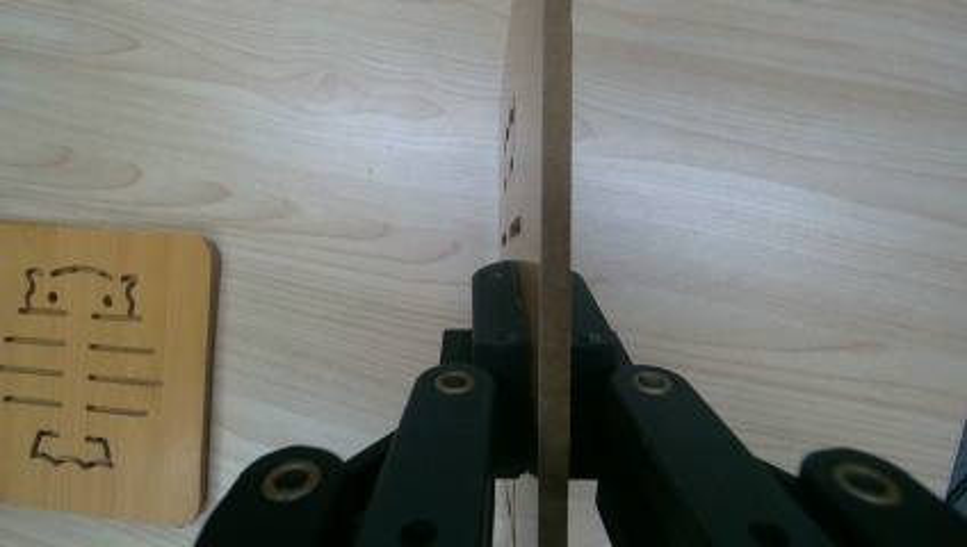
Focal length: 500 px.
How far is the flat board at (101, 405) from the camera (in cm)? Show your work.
Physical span ~ 13.9 cm
Opposite edges: (95, 514), (111, 228)
Span in pixels = sqrt((111 - 95)**2 + (514 - 228)**2) = 286 px
Depth = focal length * physical span / span in pixels = 500 * 13.9 / 286 = 24.3 cm
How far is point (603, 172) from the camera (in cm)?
21.5
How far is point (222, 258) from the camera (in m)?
0.240
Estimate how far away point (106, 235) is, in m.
0.240
